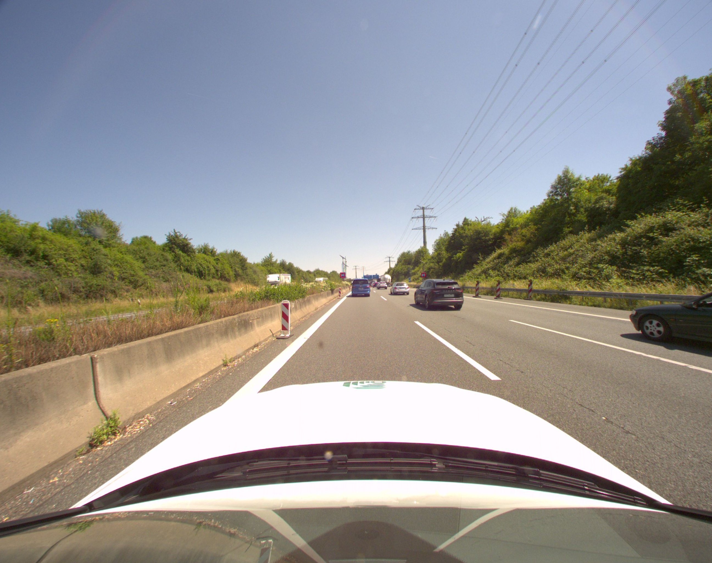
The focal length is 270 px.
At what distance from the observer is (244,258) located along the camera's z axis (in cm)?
6399

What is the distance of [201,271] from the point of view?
145ft

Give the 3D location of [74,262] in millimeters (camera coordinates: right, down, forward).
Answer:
(-26965, -1659, 25045)

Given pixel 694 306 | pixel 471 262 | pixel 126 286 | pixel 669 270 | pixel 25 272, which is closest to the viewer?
pixel 694 306

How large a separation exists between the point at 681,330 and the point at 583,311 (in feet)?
22.7

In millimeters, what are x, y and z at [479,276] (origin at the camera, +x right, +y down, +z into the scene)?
(15231, -435, 34203)

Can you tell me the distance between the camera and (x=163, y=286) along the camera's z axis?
33.7 meters

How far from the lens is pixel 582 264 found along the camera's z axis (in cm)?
1982

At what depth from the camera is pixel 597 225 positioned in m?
25.9

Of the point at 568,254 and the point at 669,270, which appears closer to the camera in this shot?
the point at 669,270

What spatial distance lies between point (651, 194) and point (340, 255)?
44.8 metres

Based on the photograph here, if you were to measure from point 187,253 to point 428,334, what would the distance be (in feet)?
154

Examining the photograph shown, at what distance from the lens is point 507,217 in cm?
4211

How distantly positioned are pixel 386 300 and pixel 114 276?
28.5 m

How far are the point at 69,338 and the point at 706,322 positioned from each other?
34.6 feet

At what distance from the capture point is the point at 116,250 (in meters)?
31.5

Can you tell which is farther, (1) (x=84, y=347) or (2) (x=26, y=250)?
(2) (x=26, y=250)

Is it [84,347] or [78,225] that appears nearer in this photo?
[84,347]

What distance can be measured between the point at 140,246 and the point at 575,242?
176 ft

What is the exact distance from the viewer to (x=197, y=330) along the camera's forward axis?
4.39 m

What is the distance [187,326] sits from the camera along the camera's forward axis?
172 inches

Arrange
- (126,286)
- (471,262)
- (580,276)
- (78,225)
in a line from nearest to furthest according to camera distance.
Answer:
1. (580,276)
2. (126,286)
3. (78,225)
4. (471,262)

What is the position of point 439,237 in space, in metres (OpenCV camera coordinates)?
(23.26, -12.42, 78.96)
